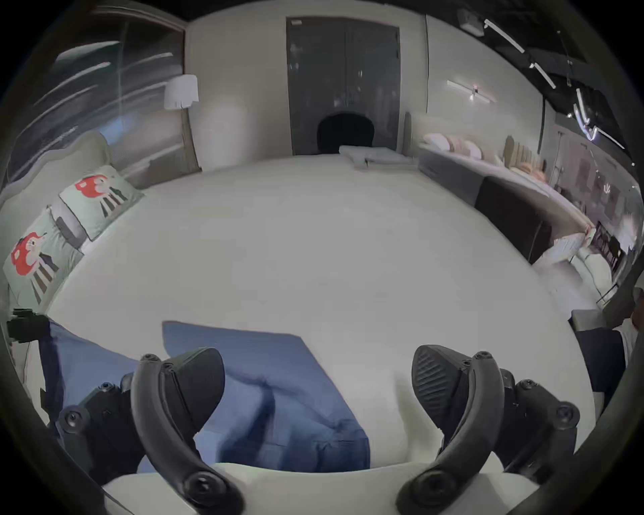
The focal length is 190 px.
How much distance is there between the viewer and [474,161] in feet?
4.78

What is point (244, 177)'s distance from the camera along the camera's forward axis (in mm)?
662

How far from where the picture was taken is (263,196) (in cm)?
48.5

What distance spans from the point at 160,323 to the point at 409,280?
350mm

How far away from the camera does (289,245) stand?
0.31 metres

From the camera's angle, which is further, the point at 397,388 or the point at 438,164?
the point at 438,164

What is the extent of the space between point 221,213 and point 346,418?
47.3cm

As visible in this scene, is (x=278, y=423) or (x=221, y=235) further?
(x=221, y=235)

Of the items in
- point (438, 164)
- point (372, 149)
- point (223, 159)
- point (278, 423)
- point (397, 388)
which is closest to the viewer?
point (278, 423)

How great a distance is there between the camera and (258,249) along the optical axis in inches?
11.94

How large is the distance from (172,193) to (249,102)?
6.456ft

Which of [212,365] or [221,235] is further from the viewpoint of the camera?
[221,235]

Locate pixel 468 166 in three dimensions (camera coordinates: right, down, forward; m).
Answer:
(1.277, -0.801, 1.215)

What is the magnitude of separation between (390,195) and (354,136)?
1.24 m

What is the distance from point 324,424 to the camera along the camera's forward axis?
120 mm

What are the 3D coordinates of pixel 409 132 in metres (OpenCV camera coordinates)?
(1.153, -1.653, 1.985)

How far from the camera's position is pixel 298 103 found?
5.993 feet

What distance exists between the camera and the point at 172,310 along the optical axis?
207 millimetres

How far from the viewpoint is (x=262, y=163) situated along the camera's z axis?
85.0 centimetres

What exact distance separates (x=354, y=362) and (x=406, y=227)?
0.28 m

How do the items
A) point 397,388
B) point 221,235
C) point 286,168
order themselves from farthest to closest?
1. point 286,168
2. point 221,235
3. point 397,388

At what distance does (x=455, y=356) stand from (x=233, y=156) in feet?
9.11

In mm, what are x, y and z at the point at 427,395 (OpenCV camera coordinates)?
(54, 70, 71)
